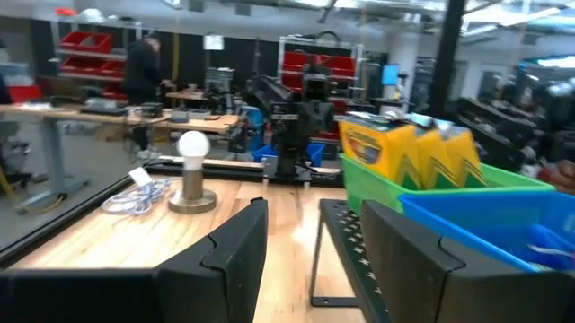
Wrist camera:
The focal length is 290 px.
Prompt: If the camera had to face away from the blue bin at (499,222), which way would it rotate, right or left?
Response: left

Prompt: If the blue bin at (499,222) gets towed away from the middle of the image, which side goes last, left or right?
Response: left

